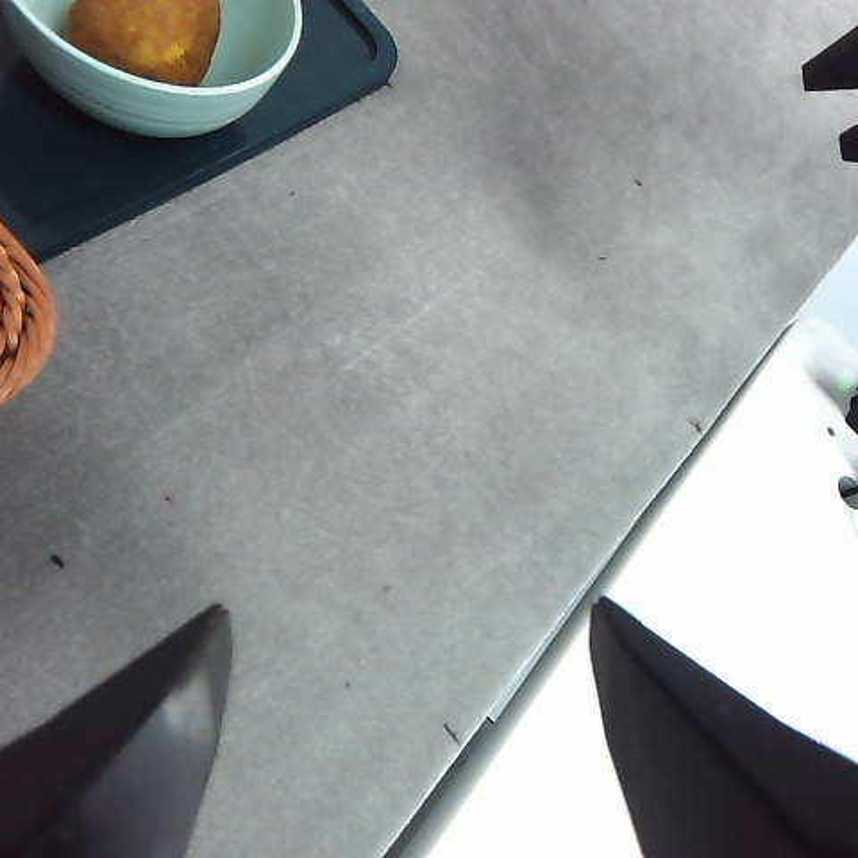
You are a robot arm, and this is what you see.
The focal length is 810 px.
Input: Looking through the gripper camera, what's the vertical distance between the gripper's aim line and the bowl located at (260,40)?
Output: Up: 4.2 inches.
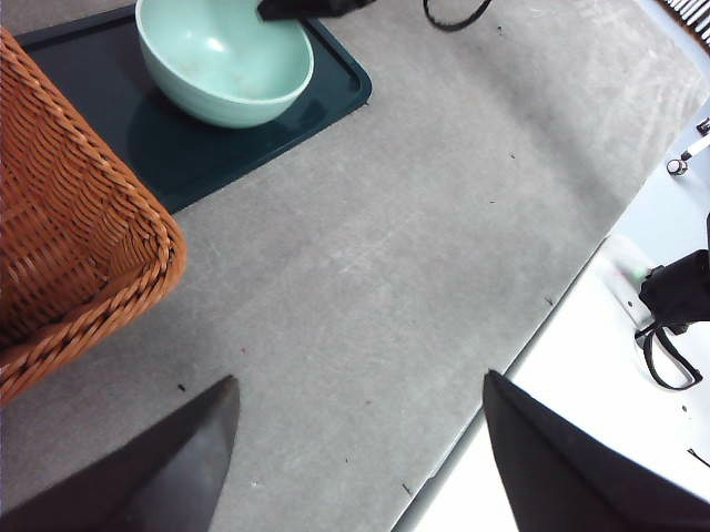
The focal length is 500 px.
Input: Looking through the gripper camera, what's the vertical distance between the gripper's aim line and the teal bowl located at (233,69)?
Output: Up: 3.1 inches.
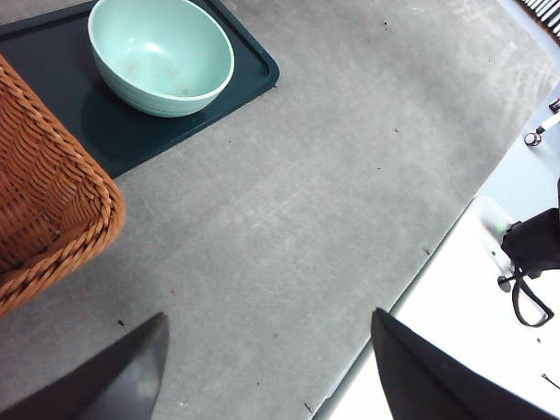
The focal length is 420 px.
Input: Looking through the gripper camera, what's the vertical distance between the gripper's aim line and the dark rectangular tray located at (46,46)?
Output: Up: 3.4 inches.
